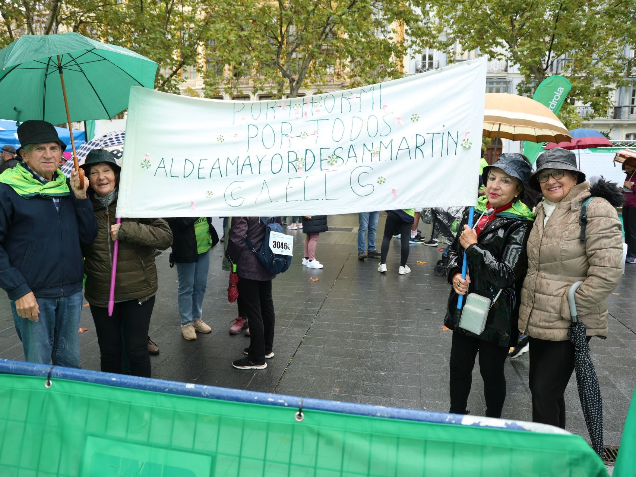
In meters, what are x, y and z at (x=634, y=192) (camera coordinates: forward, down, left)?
(9.15, -0.86, -5.97)

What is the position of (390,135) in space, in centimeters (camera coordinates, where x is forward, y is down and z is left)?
(285, -61, -43)

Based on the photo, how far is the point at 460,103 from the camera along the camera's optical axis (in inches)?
110

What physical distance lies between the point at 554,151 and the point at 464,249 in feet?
2.52

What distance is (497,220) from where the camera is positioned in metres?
2.97

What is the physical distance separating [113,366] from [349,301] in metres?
3.80

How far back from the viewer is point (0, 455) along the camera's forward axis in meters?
1.88

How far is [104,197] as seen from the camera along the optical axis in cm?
333

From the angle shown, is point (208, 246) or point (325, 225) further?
point (325, 225)

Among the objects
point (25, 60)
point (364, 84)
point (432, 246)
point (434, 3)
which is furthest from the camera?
point (364, 84)

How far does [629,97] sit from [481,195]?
1417 inches

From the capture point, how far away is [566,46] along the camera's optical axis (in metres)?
15.6

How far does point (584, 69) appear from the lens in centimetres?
1682

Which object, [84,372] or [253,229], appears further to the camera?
[253,229]

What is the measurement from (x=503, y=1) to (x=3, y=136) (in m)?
14.6

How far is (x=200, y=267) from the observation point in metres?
5.21

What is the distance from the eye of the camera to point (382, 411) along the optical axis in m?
1.69

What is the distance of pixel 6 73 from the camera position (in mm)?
3386

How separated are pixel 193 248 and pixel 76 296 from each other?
1801mm

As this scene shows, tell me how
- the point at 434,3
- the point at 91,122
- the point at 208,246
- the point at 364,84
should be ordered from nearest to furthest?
the point at 208,246 → the point at 91,122 → the point at 434,3 → the point at 364,84

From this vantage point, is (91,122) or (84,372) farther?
(91,122)

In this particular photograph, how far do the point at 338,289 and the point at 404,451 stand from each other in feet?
18.5

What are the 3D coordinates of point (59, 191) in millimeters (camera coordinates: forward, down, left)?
(2992, -294, 1624)
